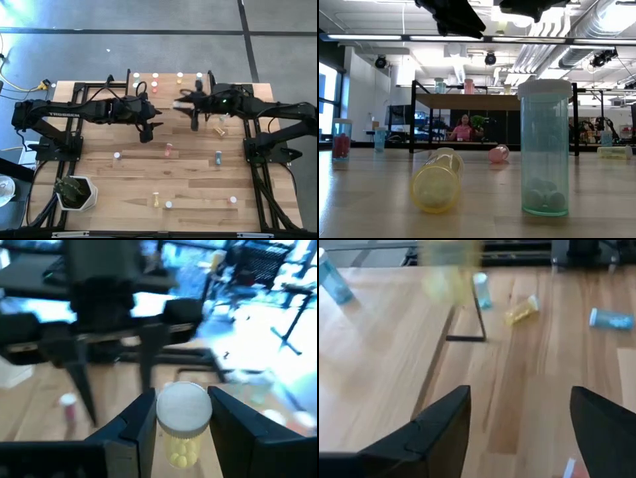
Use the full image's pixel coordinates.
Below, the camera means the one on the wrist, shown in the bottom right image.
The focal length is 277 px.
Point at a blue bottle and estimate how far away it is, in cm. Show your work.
Pixel: (324, 273)
Edges: (319, 283), (336, 268)
Apparent size = sqrt((336 - 319)^2 + (283 - 268)^2) = 23 px
Physical size: about 2.5 cm
Distance = focal length * physical size / apparent size = 277 * 2.5 / 23 = 30.1 cm
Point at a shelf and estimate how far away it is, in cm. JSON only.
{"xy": [363, 367], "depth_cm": 26.2}
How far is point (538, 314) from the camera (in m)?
0.477
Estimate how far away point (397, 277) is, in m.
0.349
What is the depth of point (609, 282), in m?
0.504
